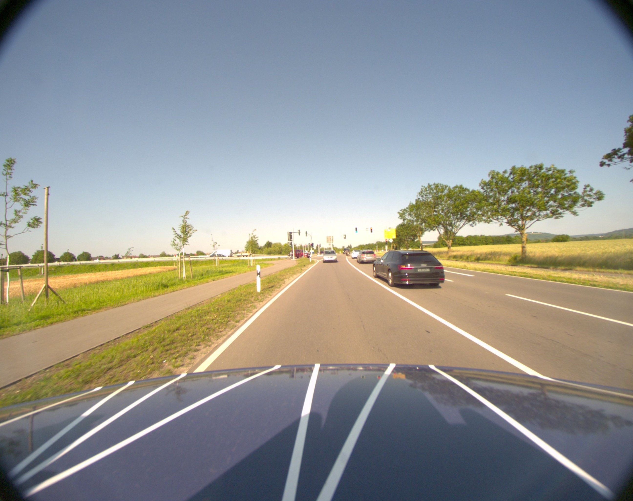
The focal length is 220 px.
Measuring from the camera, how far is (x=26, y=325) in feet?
21.2

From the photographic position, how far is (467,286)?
29.7 feet

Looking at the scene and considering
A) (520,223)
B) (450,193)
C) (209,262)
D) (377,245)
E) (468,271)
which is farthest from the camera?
(377,245)

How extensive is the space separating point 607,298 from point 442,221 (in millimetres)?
30934

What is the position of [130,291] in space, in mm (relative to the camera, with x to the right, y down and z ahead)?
(-9461, 1951, 11198)

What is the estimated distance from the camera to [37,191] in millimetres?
10209

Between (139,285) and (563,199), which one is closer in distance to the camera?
(139,285)

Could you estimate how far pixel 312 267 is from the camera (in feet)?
68.4

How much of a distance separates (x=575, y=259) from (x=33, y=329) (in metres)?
30.1

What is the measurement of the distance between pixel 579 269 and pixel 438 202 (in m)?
28.0

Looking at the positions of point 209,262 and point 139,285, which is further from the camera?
point 209,262

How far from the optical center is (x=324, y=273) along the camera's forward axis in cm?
1606

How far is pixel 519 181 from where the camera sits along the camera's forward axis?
2058 centimetres

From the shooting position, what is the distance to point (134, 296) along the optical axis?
33.4ft

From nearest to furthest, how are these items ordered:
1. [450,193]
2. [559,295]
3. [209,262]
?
1. [559,295]
2. [450,193]
3. [209,262]

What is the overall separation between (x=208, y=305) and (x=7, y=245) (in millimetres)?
10914

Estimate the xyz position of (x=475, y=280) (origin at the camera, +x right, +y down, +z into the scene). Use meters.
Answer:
(7.73, 1.35, 10.87)

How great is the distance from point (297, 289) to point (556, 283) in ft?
36.6

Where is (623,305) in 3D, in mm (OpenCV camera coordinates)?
(8232, 1410, 5994)

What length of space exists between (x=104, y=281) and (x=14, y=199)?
10.4 metres

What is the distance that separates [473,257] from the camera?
28913 millimetres

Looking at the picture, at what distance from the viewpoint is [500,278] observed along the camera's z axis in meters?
11.7
